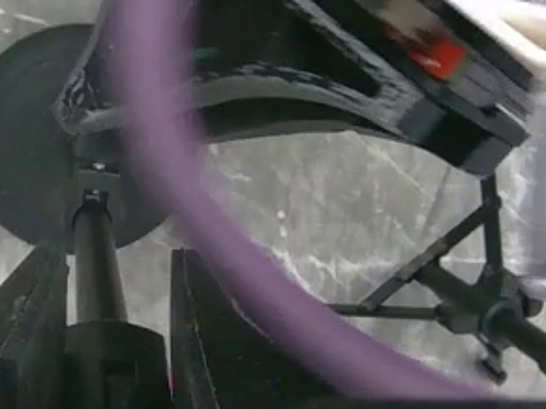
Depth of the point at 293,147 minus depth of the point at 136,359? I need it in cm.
31.5 centimetres.
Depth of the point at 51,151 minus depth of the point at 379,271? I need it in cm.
-9.9 centimetres.
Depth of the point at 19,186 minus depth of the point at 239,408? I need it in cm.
31.3 centimetres.
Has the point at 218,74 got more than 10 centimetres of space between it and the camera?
Yes.
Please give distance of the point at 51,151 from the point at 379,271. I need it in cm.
20.7 centimetres.
